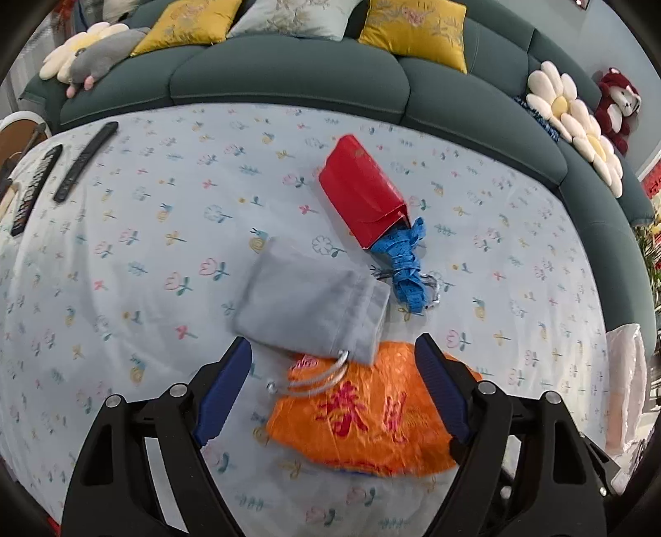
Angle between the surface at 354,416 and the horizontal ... 4°
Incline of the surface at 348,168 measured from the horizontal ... 57°
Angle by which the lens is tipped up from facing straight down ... 28°
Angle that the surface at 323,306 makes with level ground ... 25°
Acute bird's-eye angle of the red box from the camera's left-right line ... 64°
